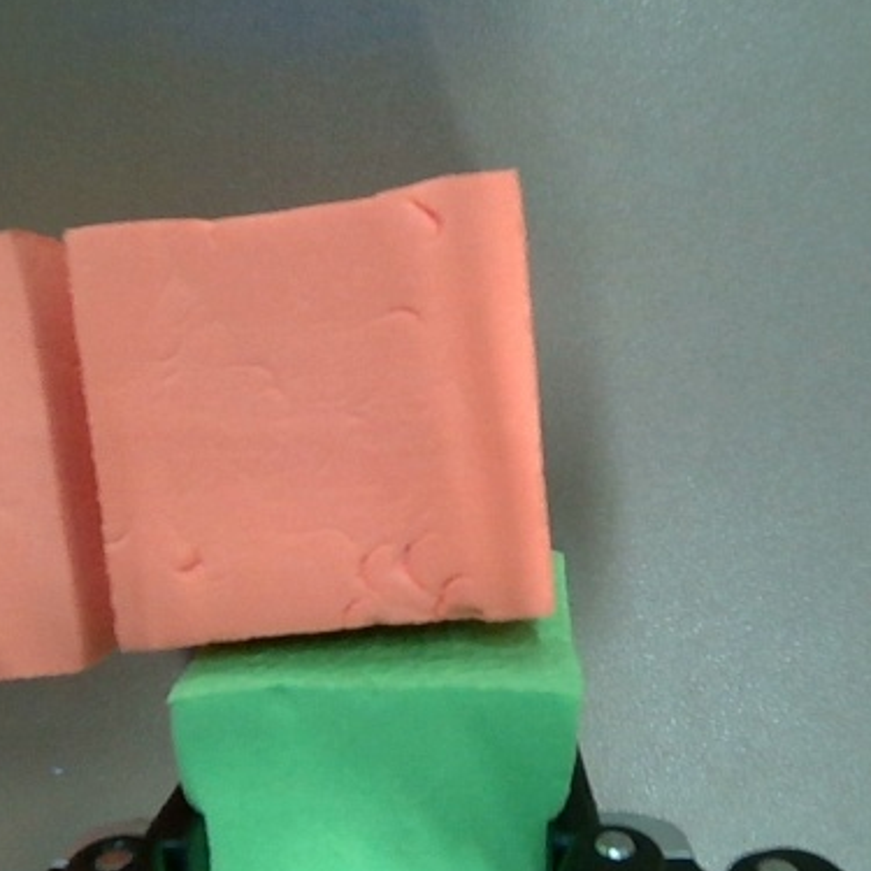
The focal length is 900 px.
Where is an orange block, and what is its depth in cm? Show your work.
Location: (314, 386)
Edge pixels: (90, 429), (535, 392)
Span in pixels = sqrt((535 - 90)^2 + (429 - 392)^2) = 447 px
True span ≈ 5.9 cm
Distance = focal length * true span / span in pixels = 900 * 5.9 / 447 = 11.9 cm
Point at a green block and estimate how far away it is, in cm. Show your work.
Location: (377, 774)
Edge pixels: (206, 814), (571, 772)
Span in pixels = sqrt((571 - 206)^2 + (814 - 772)^2) = 367 px
True span ≈ 4.9 cm
Distance = focal length * true span / span in pixels = 900 * 4.9 / 367 = 12.0 cm
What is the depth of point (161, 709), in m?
0.189
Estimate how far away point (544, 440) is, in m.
0.180
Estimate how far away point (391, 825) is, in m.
0.118
